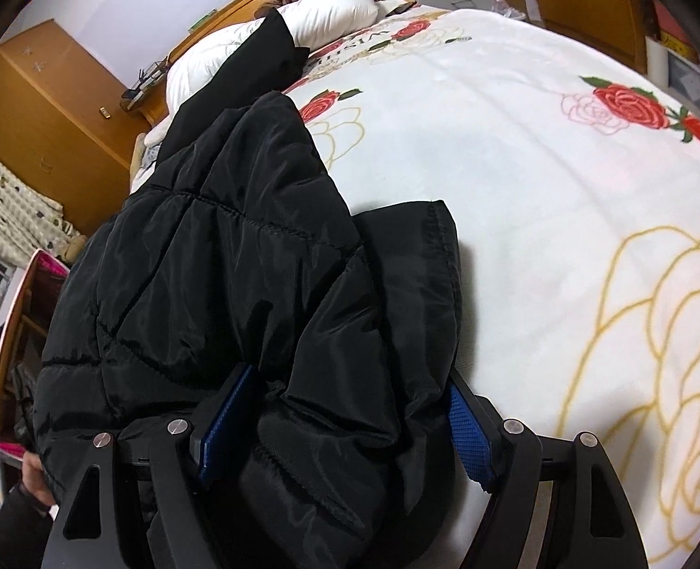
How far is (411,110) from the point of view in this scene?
0.814 ft

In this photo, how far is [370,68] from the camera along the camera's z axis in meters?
0.379

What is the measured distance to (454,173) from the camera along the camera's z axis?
0.178 m

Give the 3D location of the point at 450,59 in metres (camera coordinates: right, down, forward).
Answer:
(0.138, -0.307, 0.284)

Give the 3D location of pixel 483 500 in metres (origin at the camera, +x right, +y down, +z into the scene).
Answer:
(0.052, 0.082, 0.078)

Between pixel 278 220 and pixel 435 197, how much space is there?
0.378 feet

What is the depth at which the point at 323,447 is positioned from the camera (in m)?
0.074

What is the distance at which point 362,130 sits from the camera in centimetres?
26.7

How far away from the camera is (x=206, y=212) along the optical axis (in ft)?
0.365

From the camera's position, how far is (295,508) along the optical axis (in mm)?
65

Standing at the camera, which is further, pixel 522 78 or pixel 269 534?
pixel 522 78

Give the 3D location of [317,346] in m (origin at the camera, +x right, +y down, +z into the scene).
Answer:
(-0.010, 0.020, 0.089)

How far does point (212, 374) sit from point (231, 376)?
0.059ft

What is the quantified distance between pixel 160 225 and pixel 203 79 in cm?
98.4

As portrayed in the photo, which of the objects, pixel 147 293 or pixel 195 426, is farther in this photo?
pixel 147 293

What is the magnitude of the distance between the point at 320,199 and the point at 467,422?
0.298 feet

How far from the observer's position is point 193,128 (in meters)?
0.597

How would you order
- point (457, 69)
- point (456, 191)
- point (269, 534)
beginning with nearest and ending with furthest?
point (269, 534)
point (456, 191)
point (457, 69)

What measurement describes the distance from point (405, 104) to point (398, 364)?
28.1 cm

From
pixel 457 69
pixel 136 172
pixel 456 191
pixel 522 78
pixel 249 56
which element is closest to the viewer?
pixel 456 191

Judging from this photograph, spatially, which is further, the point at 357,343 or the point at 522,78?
the point at 522,78

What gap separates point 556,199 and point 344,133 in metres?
0.230

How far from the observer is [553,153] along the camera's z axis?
145 mm
